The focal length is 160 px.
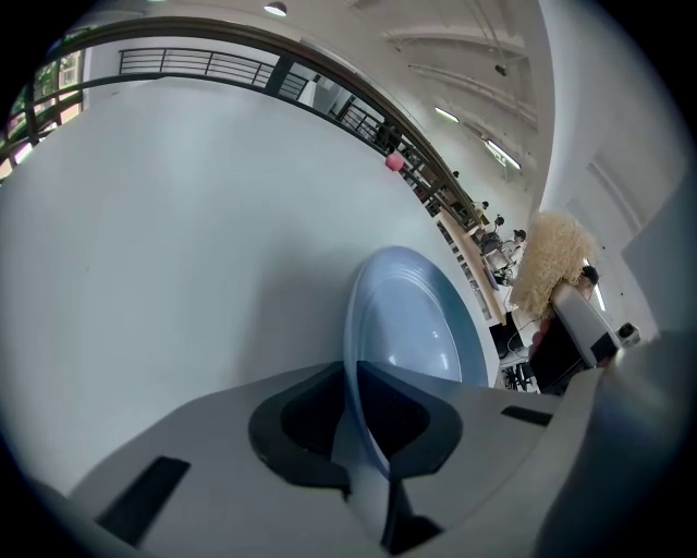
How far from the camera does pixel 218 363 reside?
7.3 centimetres

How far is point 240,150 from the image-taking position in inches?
6.28

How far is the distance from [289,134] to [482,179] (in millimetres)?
5992

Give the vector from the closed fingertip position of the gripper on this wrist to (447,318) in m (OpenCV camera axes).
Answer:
(0.129, -0.003, 0.095)

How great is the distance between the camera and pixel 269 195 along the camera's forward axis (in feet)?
0.51

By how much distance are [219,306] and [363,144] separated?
81.8 centimetres

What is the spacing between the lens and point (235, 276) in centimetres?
10.3

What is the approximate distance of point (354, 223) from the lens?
0.23 m

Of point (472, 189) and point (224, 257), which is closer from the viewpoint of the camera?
point (224, 257)

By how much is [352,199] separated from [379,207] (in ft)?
0.26

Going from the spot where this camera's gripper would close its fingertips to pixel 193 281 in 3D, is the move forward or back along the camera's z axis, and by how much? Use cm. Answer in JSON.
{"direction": "back", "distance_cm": 2.7}

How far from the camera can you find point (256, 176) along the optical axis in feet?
0.52

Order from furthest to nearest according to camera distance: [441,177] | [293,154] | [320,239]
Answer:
[441,177] → [293,154] → [320,239]

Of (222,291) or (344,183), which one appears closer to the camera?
(222,291)

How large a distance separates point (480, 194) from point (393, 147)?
3.06 metres

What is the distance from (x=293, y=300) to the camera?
12.2 cm

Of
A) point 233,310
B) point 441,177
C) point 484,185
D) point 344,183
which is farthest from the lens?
point 484,185

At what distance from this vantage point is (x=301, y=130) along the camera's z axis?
1.004 feet

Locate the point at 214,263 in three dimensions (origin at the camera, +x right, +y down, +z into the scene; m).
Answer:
(-0.093, -0.013, 0.096)

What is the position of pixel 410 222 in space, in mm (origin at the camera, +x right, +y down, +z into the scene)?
(156, -148, 386)

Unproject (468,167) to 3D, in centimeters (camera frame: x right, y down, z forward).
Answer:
(367.7, -348.6, 374.6)

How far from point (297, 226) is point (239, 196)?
0.214ft

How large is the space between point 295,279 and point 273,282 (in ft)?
0.06

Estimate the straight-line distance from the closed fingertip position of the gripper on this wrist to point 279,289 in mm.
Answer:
77

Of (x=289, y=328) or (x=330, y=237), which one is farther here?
(x=330, y=237)

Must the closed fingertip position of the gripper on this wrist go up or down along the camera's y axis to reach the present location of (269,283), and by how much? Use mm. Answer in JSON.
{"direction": "up", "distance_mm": 52}

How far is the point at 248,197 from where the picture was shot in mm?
138
